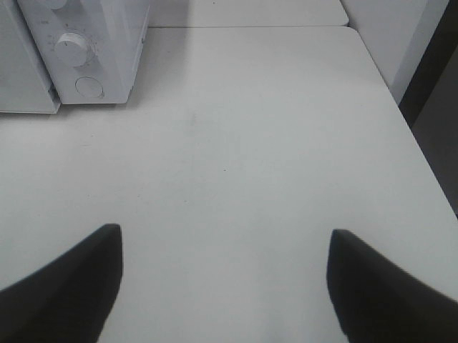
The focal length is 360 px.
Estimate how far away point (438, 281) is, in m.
0.34
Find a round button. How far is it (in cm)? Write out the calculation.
Pixel: (72, 48)
Endpoints: (63, 62), (84, 37)
Apparent span = √((84 - 63)² + (62 - 37)²) = 33 px
Physical span ≈ 3.9 cm
Distance from the camera = focal length × physical span / apparent span = 360 × 3.9 / 33 = 42.5 cm
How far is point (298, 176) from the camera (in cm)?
42.9
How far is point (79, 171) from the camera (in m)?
0.44
